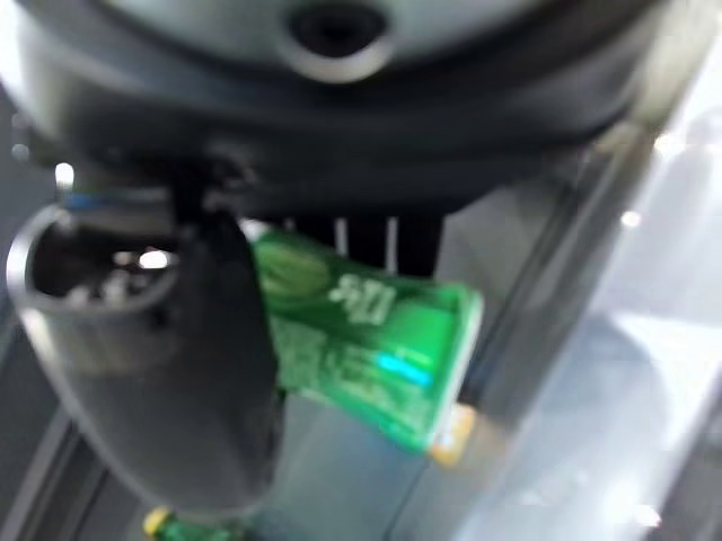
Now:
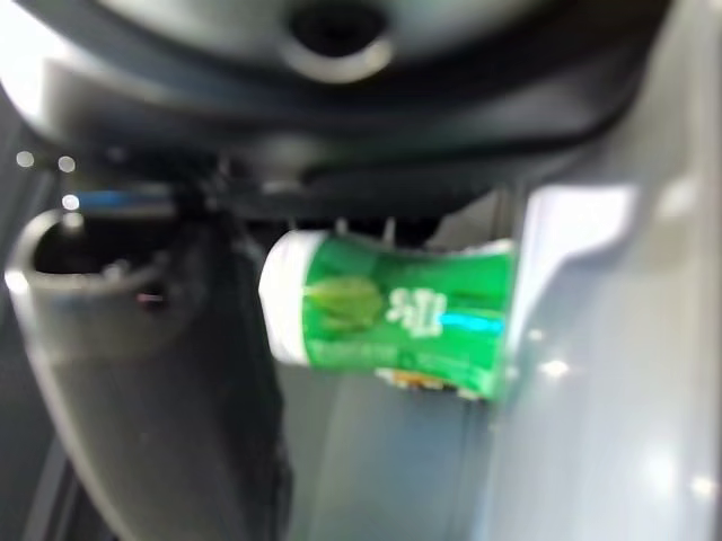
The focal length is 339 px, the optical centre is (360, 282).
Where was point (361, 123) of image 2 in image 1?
on the gripper
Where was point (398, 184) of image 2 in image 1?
on the gripper
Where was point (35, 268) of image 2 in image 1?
on the gripper
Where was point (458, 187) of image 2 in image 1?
on the gripper
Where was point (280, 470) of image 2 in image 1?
on the gripper
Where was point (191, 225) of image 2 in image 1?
on the gripper
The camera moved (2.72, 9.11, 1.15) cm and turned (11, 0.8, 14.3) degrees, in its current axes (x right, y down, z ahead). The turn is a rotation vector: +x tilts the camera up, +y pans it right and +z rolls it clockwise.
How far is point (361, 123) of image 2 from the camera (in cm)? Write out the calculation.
In image 1: it moves with the camera, so can't triangulate
Estimated depth ≈ 4.7 cm
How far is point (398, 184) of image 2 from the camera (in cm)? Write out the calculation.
In image 1: it moves with the camera, so can't triangulate
Estimated depth ≈ 6.0 cm
